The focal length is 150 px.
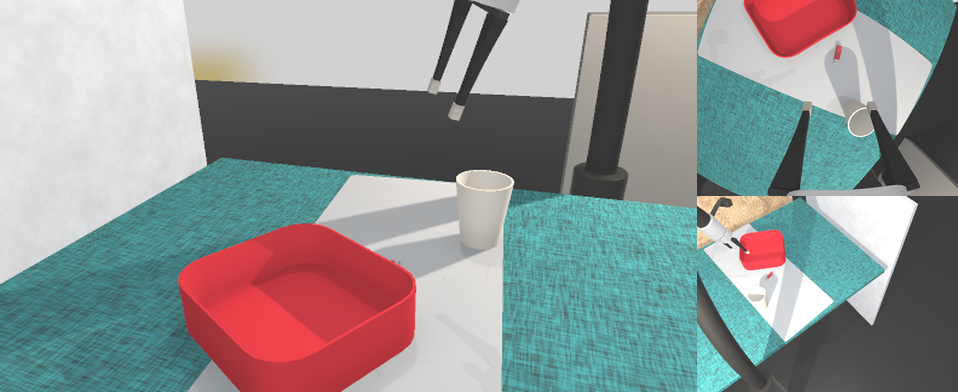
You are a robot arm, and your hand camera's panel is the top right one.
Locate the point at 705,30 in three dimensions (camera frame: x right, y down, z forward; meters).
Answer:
(-0.344, -0.183, 0.294)

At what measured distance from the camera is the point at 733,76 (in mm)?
349

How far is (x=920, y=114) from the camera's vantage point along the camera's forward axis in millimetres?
1398

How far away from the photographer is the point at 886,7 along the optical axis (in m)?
0.348

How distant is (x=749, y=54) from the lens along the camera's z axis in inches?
13.34

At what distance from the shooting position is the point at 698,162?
412 millimetres

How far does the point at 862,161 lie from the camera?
1.623 feet

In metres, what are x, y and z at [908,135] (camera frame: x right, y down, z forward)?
(0.894, 0.429, 1.461)

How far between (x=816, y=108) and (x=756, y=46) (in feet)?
0.752

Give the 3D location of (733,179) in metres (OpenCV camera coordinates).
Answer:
(-0.368, 0.323, 0.453)

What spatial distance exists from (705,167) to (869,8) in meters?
0.805

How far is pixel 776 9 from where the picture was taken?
312 millimetres

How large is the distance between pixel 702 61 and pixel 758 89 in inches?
7.97

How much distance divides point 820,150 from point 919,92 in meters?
0.379

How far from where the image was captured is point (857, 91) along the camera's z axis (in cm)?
41.0

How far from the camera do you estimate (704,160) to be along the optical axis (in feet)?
1.352

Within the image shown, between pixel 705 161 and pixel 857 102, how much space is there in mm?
603
